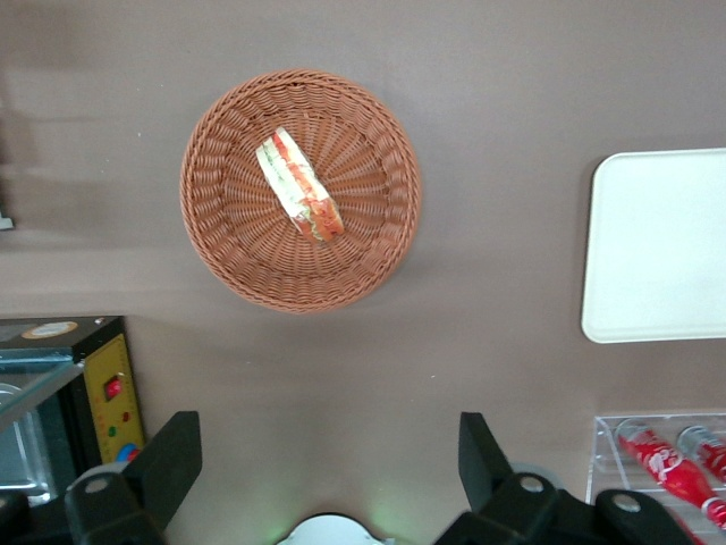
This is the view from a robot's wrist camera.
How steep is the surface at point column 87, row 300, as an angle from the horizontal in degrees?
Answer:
Approx. 0°.
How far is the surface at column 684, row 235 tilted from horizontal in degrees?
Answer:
Approx. 0°.
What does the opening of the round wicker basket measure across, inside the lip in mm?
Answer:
Approx. 276 mm.
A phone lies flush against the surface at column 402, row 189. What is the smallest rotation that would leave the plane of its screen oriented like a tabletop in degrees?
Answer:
Approx. 57°.
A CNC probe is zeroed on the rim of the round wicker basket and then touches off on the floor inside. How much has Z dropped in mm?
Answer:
Approx. 53 mm.
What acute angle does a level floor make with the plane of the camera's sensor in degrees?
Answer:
Approx. 13°.
